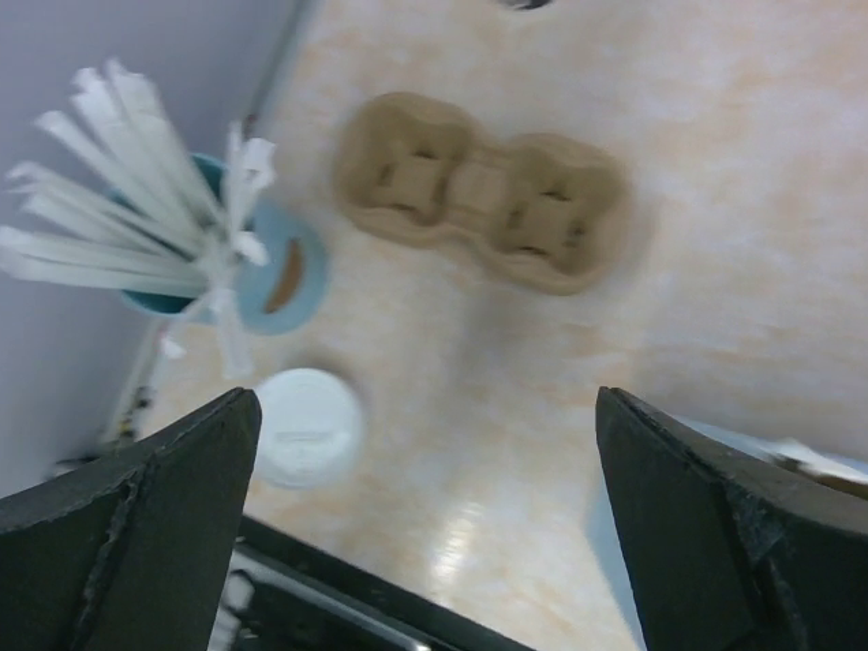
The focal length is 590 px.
How far ahead along the tool axis is the brown cup carrier at (530, 197) from the TCP? In centimetres, please. about 29.4 cm
The brown cup carrier at (530, 197), left of the hand or right of it? right
